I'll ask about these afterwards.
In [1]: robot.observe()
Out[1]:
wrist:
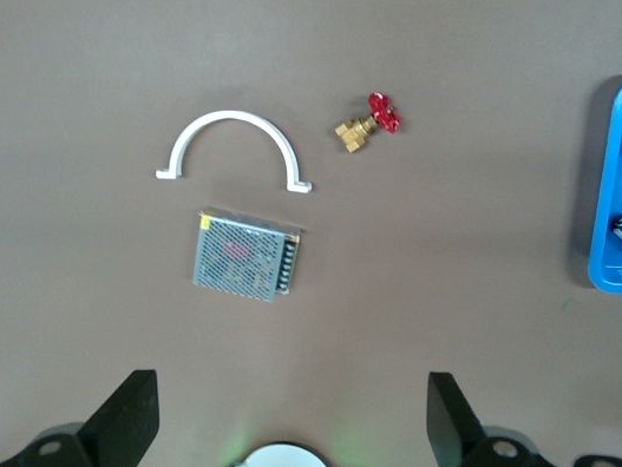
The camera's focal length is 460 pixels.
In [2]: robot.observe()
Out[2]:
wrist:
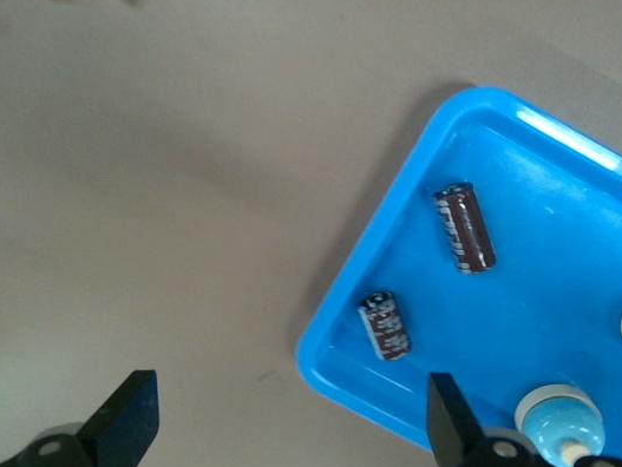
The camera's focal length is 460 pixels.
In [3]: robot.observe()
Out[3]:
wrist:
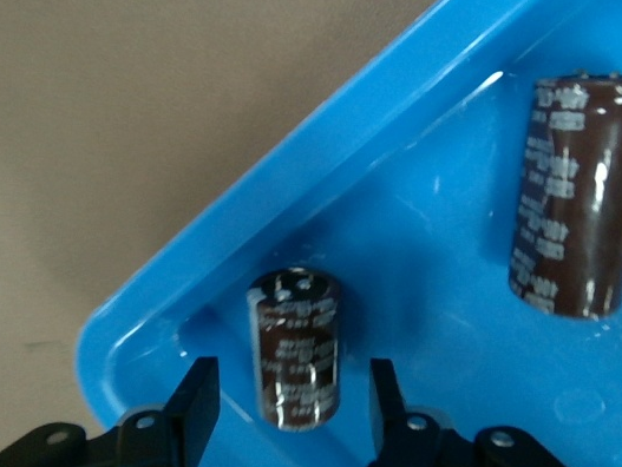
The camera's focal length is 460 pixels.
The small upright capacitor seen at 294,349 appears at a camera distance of 13.5 cm.
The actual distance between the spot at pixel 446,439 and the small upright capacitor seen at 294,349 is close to 4.8 cm.
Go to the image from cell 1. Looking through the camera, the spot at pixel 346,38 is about 53.6 cm away.
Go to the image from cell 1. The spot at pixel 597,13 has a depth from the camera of 49.7 cm.
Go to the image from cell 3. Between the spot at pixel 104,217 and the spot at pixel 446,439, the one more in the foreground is the spot at pixel 446,439.
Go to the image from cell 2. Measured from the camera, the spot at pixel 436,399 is 13.7 cm away.
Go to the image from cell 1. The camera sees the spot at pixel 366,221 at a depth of 59.9 cm.
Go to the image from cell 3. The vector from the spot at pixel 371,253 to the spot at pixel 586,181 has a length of 6.8 cm.
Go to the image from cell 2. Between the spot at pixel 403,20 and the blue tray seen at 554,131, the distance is 12.4 cm.
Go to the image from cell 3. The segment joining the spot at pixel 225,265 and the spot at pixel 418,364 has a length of 8.1 cm.
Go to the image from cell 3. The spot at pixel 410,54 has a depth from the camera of 10.2 cm.
